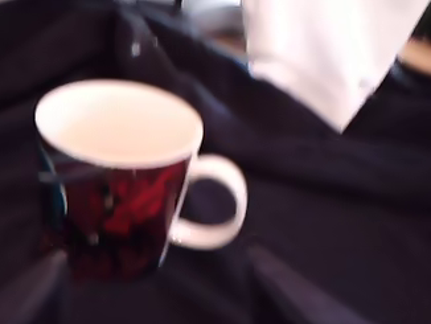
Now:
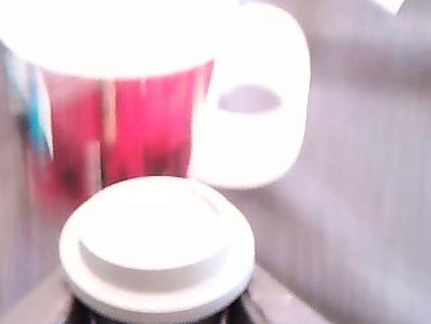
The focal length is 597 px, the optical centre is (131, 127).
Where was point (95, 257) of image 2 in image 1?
moved
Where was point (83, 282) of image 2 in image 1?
moved
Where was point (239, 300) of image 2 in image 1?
on the gripper
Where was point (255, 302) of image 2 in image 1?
on the gripper
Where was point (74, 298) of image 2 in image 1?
on the gripper
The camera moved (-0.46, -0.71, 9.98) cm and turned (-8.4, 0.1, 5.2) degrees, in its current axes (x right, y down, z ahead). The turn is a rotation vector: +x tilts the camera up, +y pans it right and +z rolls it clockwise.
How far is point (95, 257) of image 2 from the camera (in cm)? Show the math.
In image 1: it moved, so can't triangulate
Depth ≈ 9.5 cm
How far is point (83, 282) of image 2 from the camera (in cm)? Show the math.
In image 1: it moved, so can't triangulate
Depth ≈ 9.5 cm
